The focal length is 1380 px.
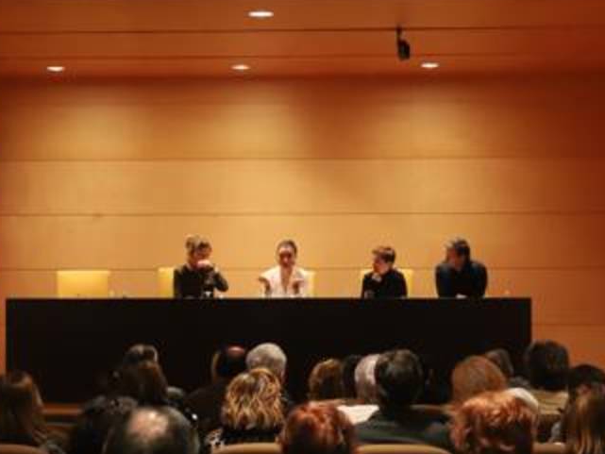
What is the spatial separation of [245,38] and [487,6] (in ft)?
7.53

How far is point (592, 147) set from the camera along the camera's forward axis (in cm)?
1369

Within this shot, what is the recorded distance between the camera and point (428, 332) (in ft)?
33.5

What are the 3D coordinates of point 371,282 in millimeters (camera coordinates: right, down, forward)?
(545, 440, 10905)

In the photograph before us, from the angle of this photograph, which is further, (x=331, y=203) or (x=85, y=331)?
(x=331, y=203)

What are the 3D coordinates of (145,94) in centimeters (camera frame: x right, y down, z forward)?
(-156, -132, 1381)

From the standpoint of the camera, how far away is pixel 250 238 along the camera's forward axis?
45.0 ft

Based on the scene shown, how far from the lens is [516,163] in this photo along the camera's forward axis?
13.7 metres

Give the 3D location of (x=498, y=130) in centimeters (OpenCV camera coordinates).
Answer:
(195, -95, 1369)

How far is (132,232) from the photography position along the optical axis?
45.3 ft

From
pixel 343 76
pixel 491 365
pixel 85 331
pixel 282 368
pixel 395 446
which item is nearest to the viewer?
pixel 395 446

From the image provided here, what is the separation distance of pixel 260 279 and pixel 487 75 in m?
3.74

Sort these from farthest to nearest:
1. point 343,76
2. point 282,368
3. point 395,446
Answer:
point 343,76, point 282,368, point 395,446

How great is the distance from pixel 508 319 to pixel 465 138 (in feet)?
12.6

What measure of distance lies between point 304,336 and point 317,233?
11.7ft

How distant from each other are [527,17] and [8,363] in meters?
4.57

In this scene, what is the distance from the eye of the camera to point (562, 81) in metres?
13.6

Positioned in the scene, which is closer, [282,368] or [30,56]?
[282,368]

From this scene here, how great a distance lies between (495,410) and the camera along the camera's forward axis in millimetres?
3806

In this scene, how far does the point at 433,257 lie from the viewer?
13.7 metres

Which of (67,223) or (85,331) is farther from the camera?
(67,223)

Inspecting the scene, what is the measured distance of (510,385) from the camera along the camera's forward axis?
6.56 metres

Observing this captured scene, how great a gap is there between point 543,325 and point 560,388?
7206 millimetres
